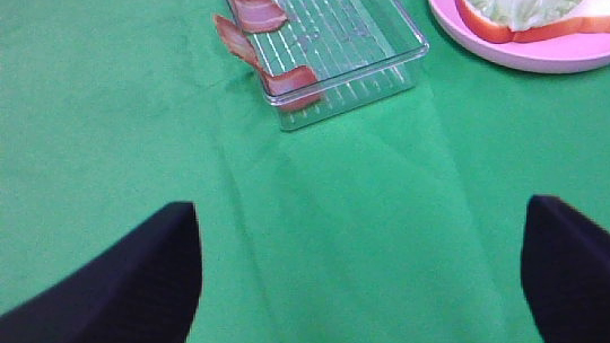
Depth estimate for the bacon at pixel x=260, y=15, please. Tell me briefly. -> Somewhere near 0.529m.
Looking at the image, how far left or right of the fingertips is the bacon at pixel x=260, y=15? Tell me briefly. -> Maybe 0.088m left.
